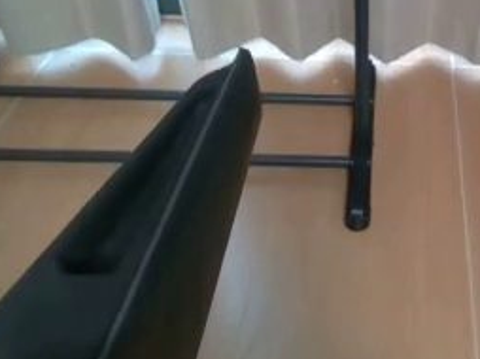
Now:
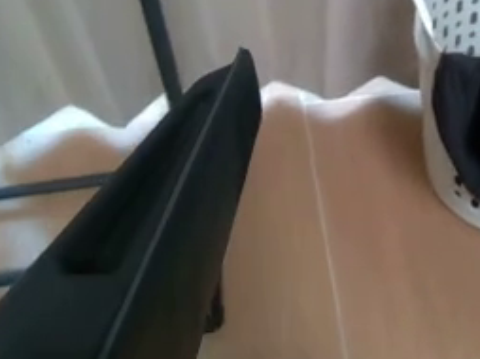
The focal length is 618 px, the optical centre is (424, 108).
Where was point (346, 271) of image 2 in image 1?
[478, 208]
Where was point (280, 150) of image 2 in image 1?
[429, 102]
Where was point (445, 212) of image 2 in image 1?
out of view
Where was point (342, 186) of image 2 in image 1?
out of view
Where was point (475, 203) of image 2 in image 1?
out of view
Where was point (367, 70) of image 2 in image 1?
out of view
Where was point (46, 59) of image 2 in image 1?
out of view
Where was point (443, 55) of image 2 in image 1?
out of view
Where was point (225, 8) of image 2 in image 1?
out of view
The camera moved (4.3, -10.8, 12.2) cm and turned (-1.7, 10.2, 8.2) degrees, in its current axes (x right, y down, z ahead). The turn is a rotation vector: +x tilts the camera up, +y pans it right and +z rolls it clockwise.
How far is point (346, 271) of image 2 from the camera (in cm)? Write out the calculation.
In image 1: (478, 208)
Lens distortion: small
Without the rotation = (478, 208) rotated by (1.7, -10.2, -8.2) degrees = (380, 188)
Shift in y = 188 − 271 = -83 px
Pixels from centre = 188 − 108 = 80 px
Depth = (focal length × move down − pixels from centre × move ahead) ÷ shift = (618 × (-10.8) − 80 × 12.2) ÷ (-83) = (-6674.4 − 976) ÷ (-83) = -7650.4 ÷ (-83) = 92.2 cm
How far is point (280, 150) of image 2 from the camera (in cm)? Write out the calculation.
In image 1: (429, 102)
Lens distortion: small
Without the rotation = (429, 102) rotated by (1.7, -10.2, -8.2) degrees = (316, 91)
Shift in y = 91 − 150 = -59 px
Pixels from centre = 91 − 108 = -17 px
Depth = (focal length × move down − pixels from centre × move ahead) ÷ shift = (618 × (-10.8) − (-17) × 12.2) ÷ (-59) = (-6674.4 − (-207.4)) ÷ (-59) = -6467 ÷ (-59) = 109.6 cm
